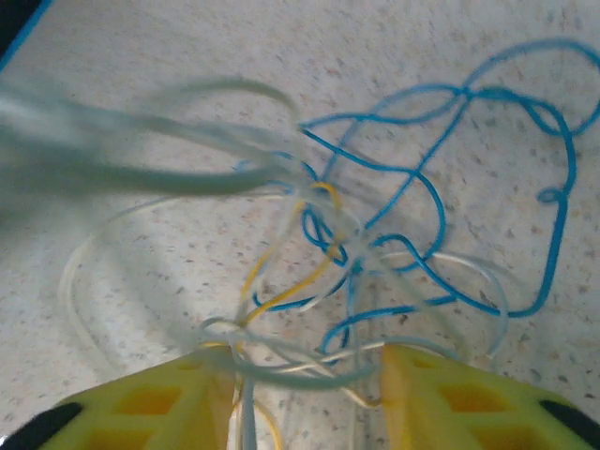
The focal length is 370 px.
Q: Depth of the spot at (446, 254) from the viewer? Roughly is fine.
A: 12 centimeters
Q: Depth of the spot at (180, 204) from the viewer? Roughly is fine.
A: 19 centimeters
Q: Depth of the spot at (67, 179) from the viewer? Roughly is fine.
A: 26 centimeters
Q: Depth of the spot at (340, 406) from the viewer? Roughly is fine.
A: 12 centimeters
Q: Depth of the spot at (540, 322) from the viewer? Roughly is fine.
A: 10 centimeters
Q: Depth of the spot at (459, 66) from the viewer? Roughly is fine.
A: 15 centimeters
